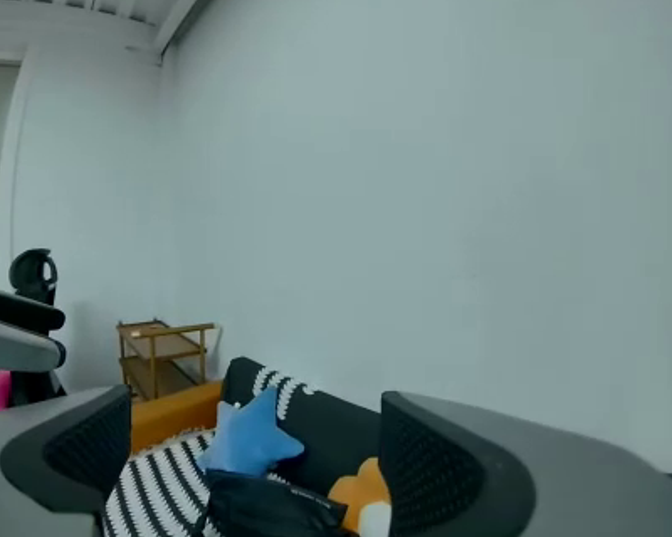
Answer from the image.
**For my depth test, please say which of the point at (187, 140) and the point at (370, 109) is the farther object.
A: the point at (187, 140)
B: the point at (370, 109)**
A

**Find the depth of the point at (209, 401).
A: 0.440 meters
B: 0.234 meters
C: 0.829 meters**
C

**How far are the point at (209, 401) and the point at (256, 71) from each other?
A: 0.627 meters
B: 1.352 meters**
B

**The point at (378, 114) — depth?
A: 1.301 meters
B: 0.609 meters**
B

**Find the distance between the point at (229, 166) and the camera.
A: 1.538 meters
B: 2.468 meters
C: 0.958 meters**
C

**In terms of distance to the camera, which is greater: the point at (256, 71) or the point at (123, 403)?
A: the point at (256, 71)
B: the point at (123, 403)**
A

